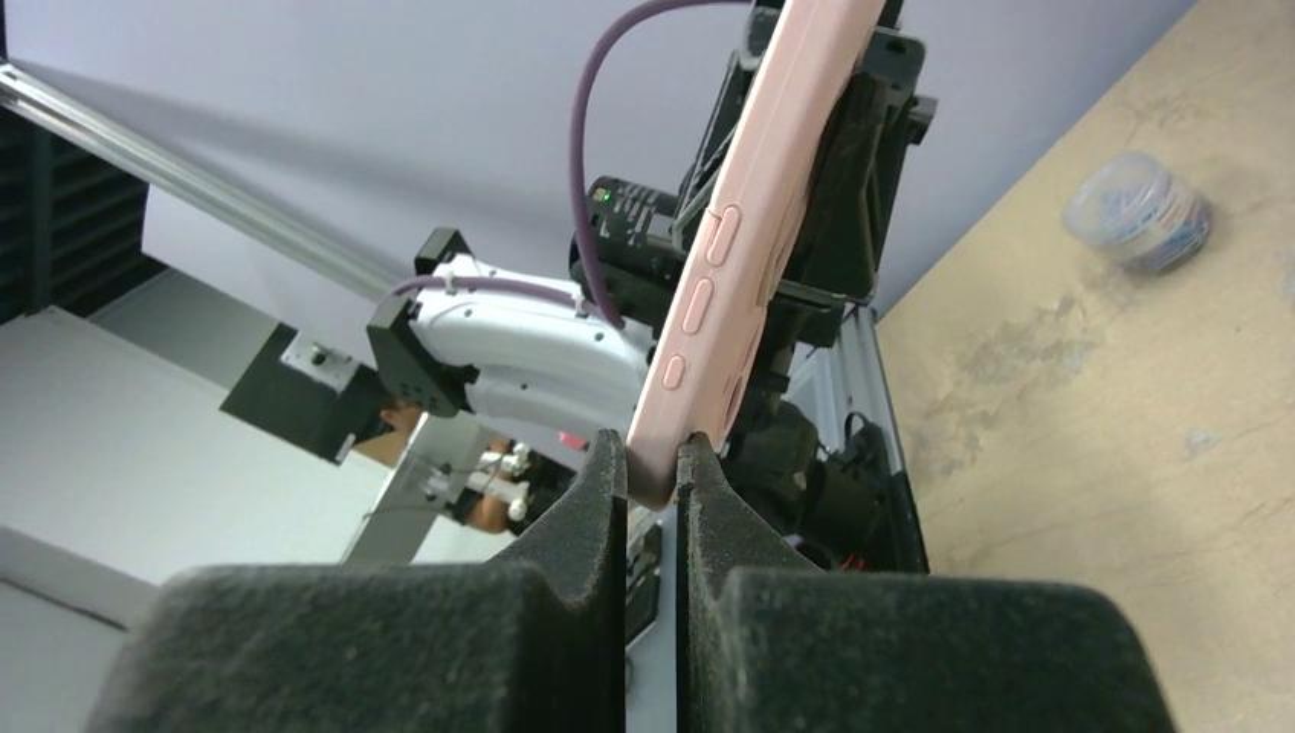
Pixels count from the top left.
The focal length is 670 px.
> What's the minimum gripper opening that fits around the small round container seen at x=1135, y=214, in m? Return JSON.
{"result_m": 0.073}
